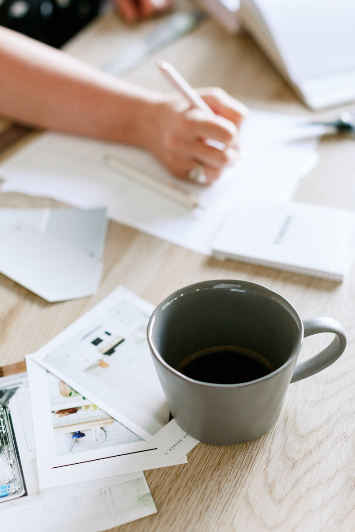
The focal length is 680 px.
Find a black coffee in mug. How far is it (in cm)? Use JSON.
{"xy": [225, 365], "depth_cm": 44.9}
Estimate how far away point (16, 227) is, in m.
0.62
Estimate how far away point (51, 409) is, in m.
0.47
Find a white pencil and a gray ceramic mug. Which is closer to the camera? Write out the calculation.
White pencil: pixel (153, 183), depth: about 66.5 cm
Gray ceramic mug: pixel (241, 329), depth: about 45.9 cm
Depths: 45.9 < 66.5
Closer: gray ceramic mug
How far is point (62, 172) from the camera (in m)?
0.70
